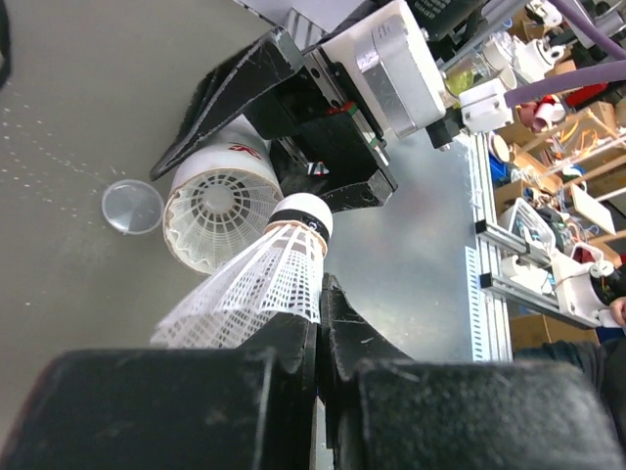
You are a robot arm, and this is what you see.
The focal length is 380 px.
distance camera to the point at x=320, y=323 (cm):
9.6
estimated depth of the point at x=277, y=268 (cm):
11.9
deeper object, the point at x=264, y=305 vs the point at x=444, y=257:
point at x=444, y=257
the point at x=355, y=214 distance from lens (cm):
63.9
distance from camera to the point at x=419, y=214 (cm):
73.9
distance camera to the point at x=207, y=443 (cm):
3.0
